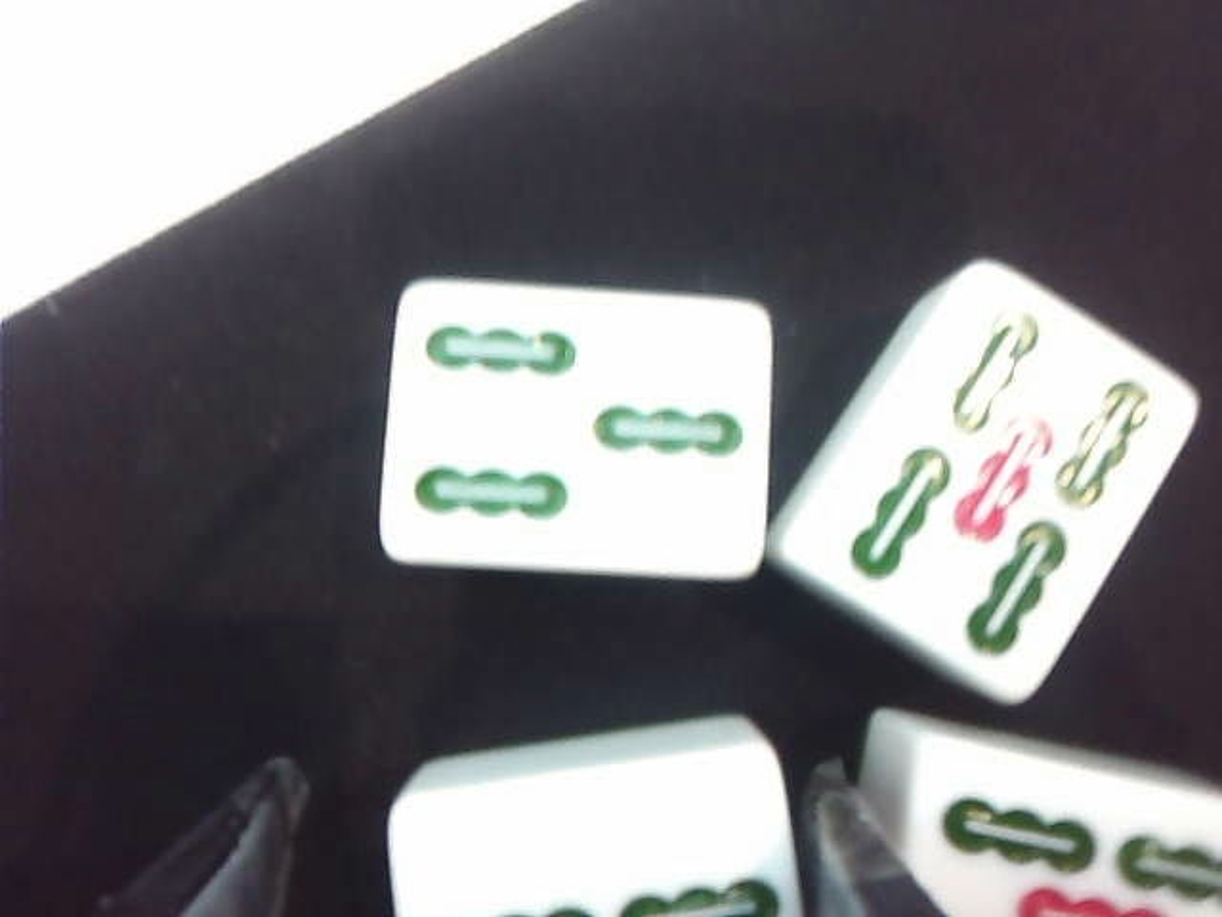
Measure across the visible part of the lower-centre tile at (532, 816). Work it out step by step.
Physical span: about 4.4 cm
Endpoints: (390, 816), (789, 816)
Span in the image = 789 - 390 = 399 px
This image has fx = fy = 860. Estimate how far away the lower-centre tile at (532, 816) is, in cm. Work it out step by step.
Depth = focal length * physical span / span in the image = 860 * 4.4 / 399 = 9.5 cm
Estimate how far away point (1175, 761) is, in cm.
12.1
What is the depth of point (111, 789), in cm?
11.5
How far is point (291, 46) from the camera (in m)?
0.130
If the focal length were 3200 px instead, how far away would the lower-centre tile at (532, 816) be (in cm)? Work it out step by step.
Depth = focal length * physical span / span in the image = 3200 * 4.4 / 399 = 35.3 cm
